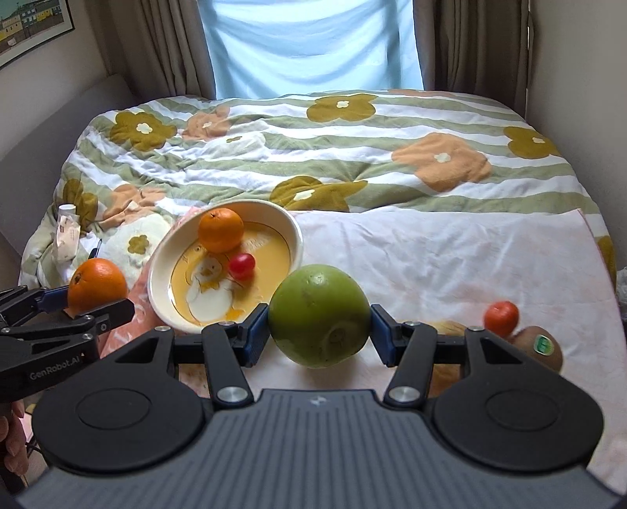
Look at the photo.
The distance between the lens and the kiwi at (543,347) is 192mm.
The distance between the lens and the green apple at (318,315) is 115mm.
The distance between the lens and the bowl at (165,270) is 347mm.
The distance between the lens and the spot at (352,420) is 50mm.
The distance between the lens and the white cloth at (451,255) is 321mm.
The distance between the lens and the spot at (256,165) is 882mm.
